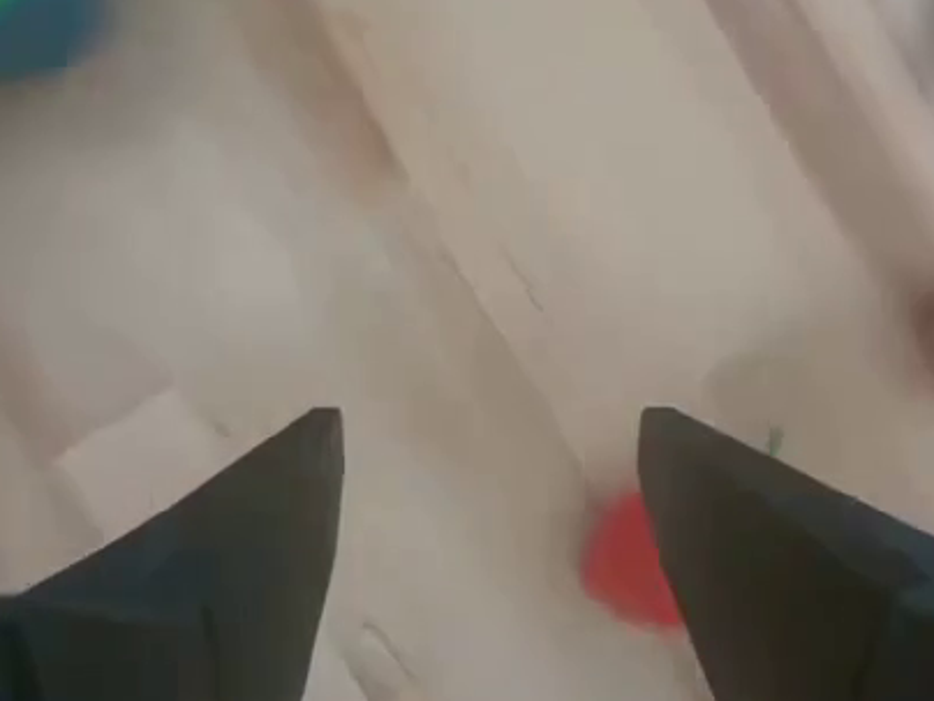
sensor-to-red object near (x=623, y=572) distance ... 22.5 centimetres
